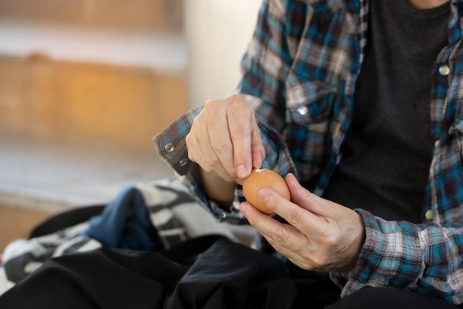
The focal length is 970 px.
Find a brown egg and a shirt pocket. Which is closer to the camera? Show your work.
Brown egg: at (263, 182), depth ≈ 108.9 cm
Shirt pocket: at (308, 100), depth ≈ 131.5 cm
Compare the depths: 108.9 < 131.5
Closer: brown egg
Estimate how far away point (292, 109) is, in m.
1.332
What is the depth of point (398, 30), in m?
1.252
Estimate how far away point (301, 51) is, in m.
1.328
